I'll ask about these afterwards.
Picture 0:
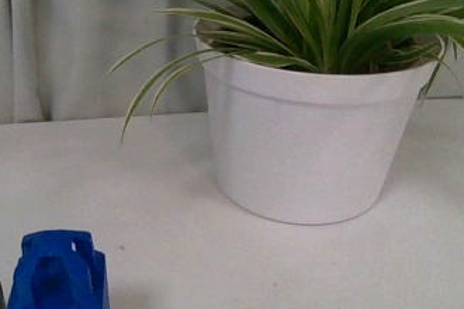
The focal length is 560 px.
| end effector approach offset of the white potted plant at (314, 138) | 27cm. |
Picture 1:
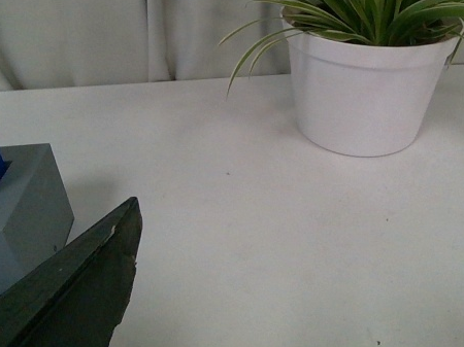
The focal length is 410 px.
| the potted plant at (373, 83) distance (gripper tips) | 29cm. |
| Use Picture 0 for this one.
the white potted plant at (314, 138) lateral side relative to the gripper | Right. |
